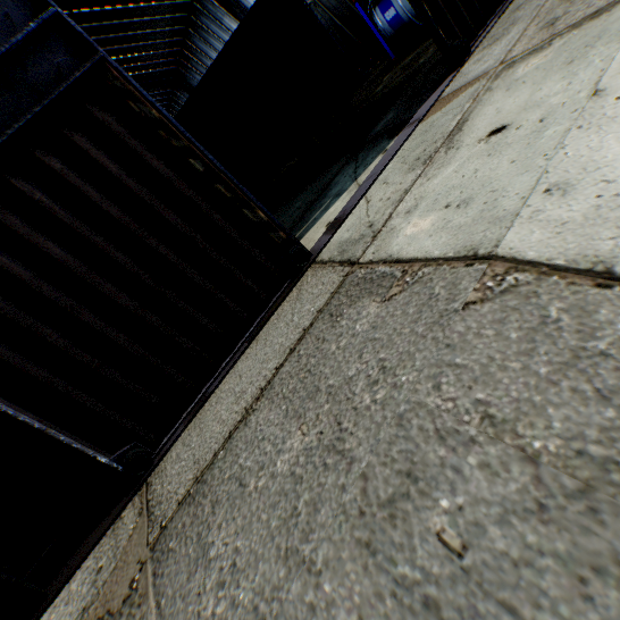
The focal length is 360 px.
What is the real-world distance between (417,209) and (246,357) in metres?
3.46

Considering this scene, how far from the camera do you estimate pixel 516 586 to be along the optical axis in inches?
76.4

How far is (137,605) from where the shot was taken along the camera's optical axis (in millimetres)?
3806

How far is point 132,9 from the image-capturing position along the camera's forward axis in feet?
72.8

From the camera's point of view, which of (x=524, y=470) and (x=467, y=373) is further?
(x=467, y=373)

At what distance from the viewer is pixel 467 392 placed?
270 centimetres

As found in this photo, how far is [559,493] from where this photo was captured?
2.04 metres

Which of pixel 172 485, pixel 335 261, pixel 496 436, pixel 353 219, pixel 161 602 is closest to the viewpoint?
pixel 496 436

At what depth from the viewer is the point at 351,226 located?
636 centimetres

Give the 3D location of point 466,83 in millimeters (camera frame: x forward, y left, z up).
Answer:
(6860, -3057, 4435)

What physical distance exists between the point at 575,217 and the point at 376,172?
186 inches

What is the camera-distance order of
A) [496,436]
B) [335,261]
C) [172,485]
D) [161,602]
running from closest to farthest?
[496,436] → [161,602] → [172,485] → [335,261]

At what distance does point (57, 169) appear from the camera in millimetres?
4964

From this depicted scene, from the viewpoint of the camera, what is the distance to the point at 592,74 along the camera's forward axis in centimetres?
392

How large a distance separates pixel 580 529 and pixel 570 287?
1627 mm

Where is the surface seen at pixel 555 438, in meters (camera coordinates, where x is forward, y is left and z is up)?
(2.26, -1.51, -0.79)

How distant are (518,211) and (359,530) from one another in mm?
3037

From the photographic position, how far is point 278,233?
651 centimetres

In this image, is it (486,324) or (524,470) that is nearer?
(524,470)

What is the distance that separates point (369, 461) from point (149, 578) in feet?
9.65

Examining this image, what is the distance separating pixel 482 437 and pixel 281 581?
5.79ft

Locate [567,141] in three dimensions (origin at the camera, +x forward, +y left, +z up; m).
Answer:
(3.51, -2.56, 1.68)

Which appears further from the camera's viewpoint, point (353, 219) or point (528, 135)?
point (353, 219)
